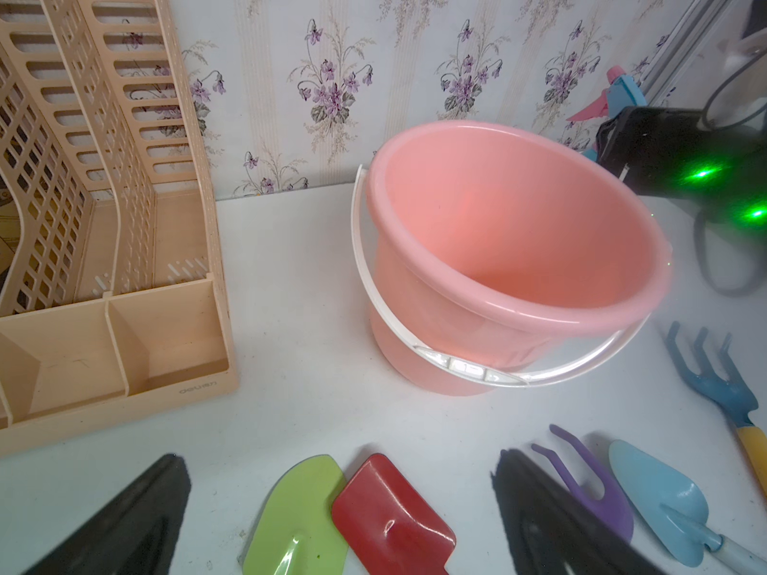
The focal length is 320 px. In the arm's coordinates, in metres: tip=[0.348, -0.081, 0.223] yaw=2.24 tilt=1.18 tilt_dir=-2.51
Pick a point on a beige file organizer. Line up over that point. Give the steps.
Beige file organizer: pixel (101, 344)
Where the gripper would land: (321, 535)
Offset right in the image ≈ -0.202 m
Offset up in the image ≈ 0.125 m
Image right, in the arm's axes = (cos(yaw), sin(yaw)) = (cos(2.24), sin(2.24)) = (-0.620, 0.784)
Image up, in the arm's axes = (-sin(yaw), cos(yaw)) = (-0.784, -0.620)
Move = offset right × image right + offset up × image up = -0.202 × (-0.620, 0.784) + 0.125 × (-0.784, -0.620) = (0.027, -0.236) m
New position = tip + move = (0.348, -0.081) + (0.027, -0.236) = (0.375, -0.317) m
Length of the move = √(0.027² + (-0.236)²) = 0.238 m
Lined up to begin with (within 0.02 m)? 0.238 ≥ 0.02, so no
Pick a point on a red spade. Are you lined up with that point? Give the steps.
Red spade: pixel (399, 537)
Where the gripper would land: (321, 535)
Offset right in the image ≈ 0.061 m
Offset up in the image ≈ -0.002 m
Image right, in the arm's axes = (cos(yaw), sin(yaw)) = (cos(2.24), sin(2.24)) = (-0.620, 0.784)
Image up, in the arm's axes = (-sin(yaw), cos(yaw)) = (-0.784, -0.620)
Move = offset right × image right + offset up × image up = 0.061 × (-0.620, 0.784) + (-0.002) × (-0.784, -0.620) = (-0.036, 0.049) m
New position = tip + move = (0.348, -0.081) + (-0.036, 0.049) = (0.312, -0.032) m
Length of the move = √((-0.036)² + 0.049²) = 0.061 m
Lined up (within 0.02 m)? 0.061 ≥ 0.02, so no
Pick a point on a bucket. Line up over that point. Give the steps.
Bucket: pixel (523, 252)
Where the gripper would land: (321, 535)
Offset right in the image ≈ 0.200 m
Offset up in the image ≈ 0.219 m
Image right, in the arm's axes = (cos(yaw), sin(yaw)) = (cos(2.24), sin(2.24)) = (-0.620, 0.784)
Image up, in the arm's axes = (-sin(yaw), cos(yaw)) = (-0.784, -0.620)
Move = offset right × image right + offset up × image up = 0.200 × (-0.620, 0.784) + 0.219 × (-0.784, -0.620) = (-0.296, 0.021) m
New position = tip + move = (0.348, -0.081) + (-0.296, 0.021) = (0.052, -0.060) m
Length of the move = √((-0.296)² + 0.021²) = 0.297 m
Lined up to begin with (within 0.02 m)? 0.297 ≥ 0.02, so no
